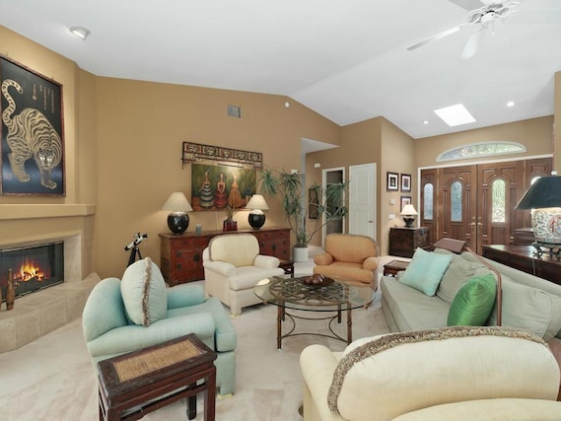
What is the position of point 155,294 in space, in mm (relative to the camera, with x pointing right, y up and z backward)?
(-865, -577, -1917)

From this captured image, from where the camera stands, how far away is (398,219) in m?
7.16

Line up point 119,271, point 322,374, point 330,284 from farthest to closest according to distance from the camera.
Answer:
point 119,271
point 330,284
point 322,374

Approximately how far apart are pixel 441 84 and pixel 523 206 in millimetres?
3340

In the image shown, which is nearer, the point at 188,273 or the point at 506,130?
the point at 188,273

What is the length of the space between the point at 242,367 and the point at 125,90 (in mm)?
4372

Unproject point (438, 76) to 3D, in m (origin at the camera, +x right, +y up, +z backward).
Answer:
(2.58, 2.20, -4.80)

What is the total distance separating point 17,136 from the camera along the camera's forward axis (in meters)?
2.87

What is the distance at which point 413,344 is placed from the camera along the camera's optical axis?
96 cm

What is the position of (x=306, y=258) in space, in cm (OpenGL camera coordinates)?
(55, -107, -632)

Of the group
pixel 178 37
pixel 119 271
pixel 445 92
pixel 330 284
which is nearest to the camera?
pixel 330 284

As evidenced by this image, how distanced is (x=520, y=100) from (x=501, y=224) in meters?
2.49

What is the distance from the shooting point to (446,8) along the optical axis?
3.35 meters

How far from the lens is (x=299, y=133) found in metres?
6.63

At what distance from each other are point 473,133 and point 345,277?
512 centimetres

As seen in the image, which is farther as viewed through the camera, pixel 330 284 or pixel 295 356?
pixel 330 284

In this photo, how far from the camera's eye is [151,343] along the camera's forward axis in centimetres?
174

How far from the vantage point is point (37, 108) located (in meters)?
3.11

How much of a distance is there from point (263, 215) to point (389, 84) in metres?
3.34

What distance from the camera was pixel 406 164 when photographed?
7.35 metres

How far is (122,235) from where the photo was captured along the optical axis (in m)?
4.40

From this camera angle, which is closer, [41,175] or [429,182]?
[41,175]

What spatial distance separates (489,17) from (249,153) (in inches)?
159
